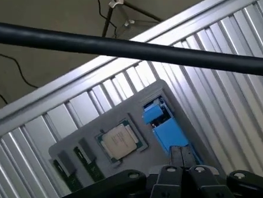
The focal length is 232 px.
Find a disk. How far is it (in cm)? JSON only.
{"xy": [166, 132], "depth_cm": 18.9}
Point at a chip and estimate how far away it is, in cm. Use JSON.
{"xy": [118, 141], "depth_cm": 33.2}
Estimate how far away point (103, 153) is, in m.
0.34
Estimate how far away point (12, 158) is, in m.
0.35
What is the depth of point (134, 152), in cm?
34.5
